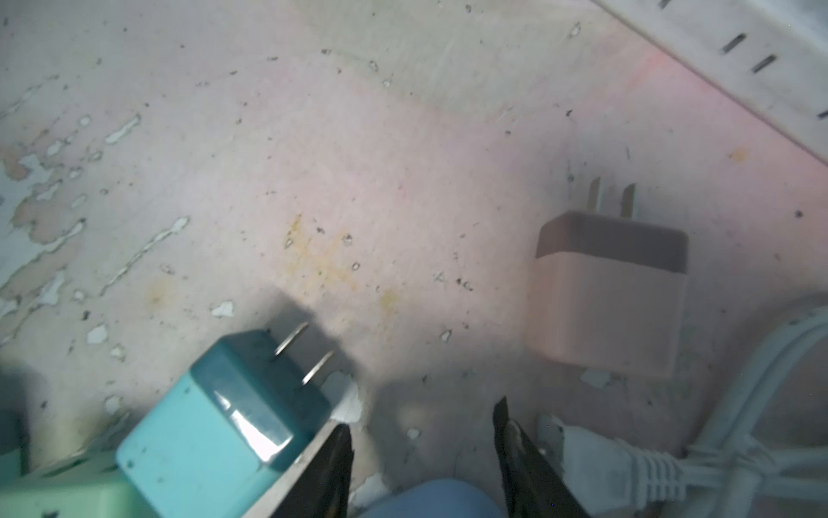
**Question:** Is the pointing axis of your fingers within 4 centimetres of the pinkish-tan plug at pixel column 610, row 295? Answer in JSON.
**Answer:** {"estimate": false}

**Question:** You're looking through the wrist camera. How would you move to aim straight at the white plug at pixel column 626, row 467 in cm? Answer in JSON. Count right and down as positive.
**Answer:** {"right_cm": 7.0, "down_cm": 1.2}

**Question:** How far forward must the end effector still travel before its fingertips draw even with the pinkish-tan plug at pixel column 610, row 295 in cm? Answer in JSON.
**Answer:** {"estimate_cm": 1.5}

